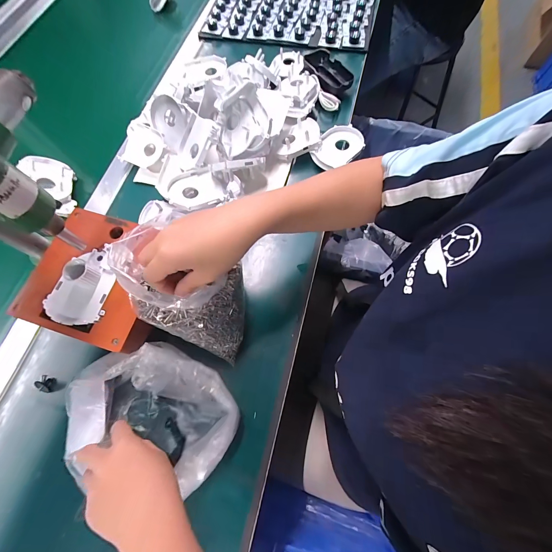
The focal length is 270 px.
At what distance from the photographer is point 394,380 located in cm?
22.0

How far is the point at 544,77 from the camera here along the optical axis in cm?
101.5

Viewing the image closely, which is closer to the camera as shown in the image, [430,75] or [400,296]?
[400,296]

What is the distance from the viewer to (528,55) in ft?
3.788

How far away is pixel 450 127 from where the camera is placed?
132.5 cm

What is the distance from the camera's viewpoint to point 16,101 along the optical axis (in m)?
0.219

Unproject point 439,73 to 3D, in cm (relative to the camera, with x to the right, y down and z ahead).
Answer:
(60.8, -75.3, 100.3)

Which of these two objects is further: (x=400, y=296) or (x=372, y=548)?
(x=372, y=548)

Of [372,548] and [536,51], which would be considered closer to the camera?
[372,548]

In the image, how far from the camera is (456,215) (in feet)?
0.766

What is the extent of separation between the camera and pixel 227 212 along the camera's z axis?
241 mm

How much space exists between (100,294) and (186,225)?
0.153m

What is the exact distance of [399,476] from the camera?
7.25 inches

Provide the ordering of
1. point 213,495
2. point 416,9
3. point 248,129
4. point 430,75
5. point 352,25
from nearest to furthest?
point 213,495 < point 248,129 < point 352,25 < point 416,9 < point 430,75

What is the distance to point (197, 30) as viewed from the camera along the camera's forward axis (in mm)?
579

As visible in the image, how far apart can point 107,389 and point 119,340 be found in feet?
0.251

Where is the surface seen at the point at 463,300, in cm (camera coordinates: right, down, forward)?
(13.8, 1.8, 19.8)

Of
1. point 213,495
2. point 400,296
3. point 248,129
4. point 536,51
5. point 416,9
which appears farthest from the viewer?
point 536,51

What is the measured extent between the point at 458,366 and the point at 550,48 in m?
1.605

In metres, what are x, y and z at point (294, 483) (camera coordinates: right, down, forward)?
(0.033, 0.369, 0.480)

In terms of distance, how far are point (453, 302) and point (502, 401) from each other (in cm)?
6.8

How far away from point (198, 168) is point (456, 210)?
340mm

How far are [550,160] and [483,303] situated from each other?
0.099m
